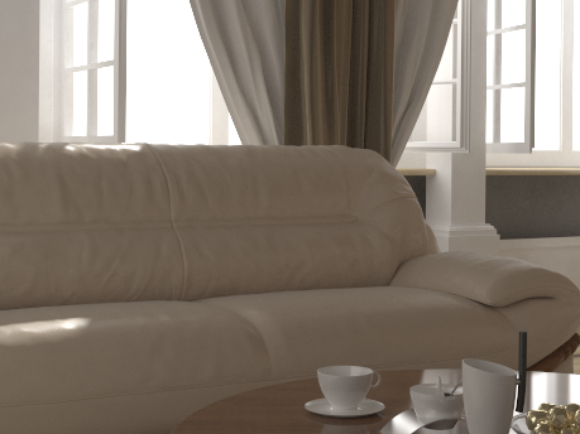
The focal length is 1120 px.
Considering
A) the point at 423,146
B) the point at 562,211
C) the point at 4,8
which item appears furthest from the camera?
the point at 562,211

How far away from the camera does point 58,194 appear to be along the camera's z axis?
3.12m

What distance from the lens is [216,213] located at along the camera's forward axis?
10.9ft

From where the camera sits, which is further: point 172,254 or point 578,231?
point 578,231

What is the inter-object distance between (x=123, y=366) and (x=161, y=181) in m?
0.84

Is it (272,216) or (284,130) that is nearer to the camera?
(272,216)

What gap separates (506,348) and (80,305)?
1151mm

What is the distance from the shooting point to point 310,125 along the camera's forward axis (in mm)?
4184

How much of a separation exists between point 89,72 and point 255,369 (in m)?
2.06

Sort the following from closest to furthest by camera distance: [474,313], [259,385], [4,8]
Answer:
[259,385] < [474,313] < [4,8]

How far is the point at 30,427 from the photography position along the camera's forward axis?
8.09 ft

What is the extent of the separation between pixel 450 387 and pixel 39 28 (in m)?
3.13

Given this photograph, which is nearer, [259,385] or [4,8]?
[259,385]

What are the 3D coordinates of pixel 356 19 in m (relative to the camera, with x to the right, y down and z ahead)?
(0.26, -0.78, 4.38)

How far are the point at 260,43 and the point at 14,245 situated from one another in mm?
1610

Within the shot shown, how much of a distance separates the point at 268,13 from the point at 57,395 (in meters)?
2.13

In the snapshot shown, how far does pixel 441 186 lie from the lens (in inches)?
205

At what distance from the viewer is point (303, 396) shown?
2.23m

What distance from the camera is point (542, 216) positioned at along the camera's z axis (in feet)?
19.3

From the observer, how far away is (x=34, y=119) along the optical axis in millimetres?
4203

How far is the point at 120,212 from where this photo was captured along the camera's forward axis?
10.5 ft

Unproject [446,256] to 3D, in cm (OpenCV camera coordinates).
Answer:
(48, 12, 345)

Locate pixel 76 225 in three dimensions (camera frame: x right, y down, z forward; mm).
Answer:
(-586, 21, 3123)
